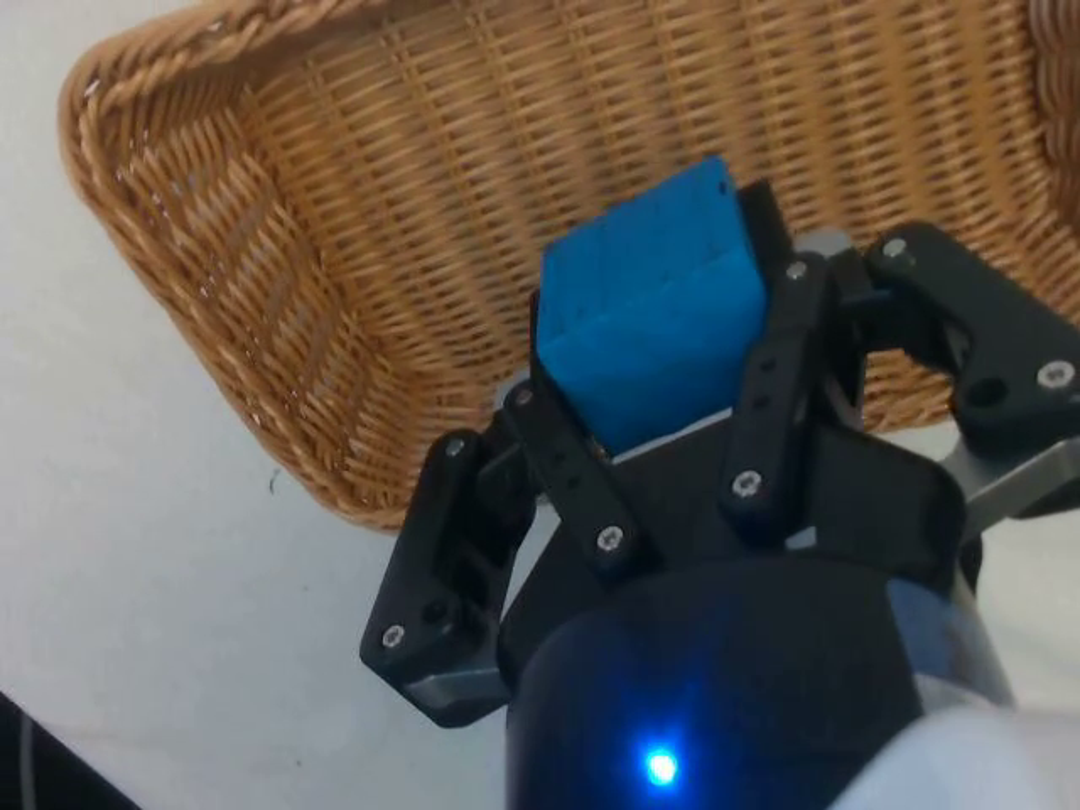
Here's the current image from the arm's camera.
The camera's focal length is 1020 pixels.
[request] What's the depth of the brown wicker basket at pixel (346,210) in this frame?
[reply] About 35.2 cm.
